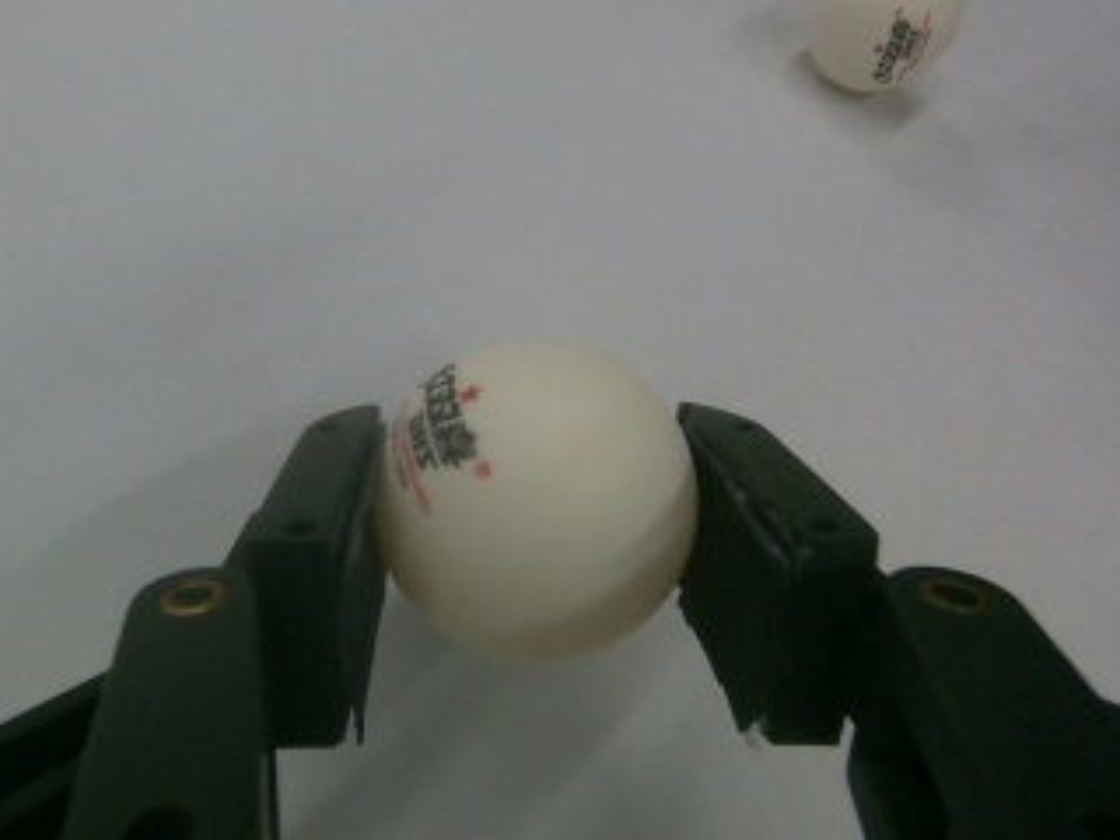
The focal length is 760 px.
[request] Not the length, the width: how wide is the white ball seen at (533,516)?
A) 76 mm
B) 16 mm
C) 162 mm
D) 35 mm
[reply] D
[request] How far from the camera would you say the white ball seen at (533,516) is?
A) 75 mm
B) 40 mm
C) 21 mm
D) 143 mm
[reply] A
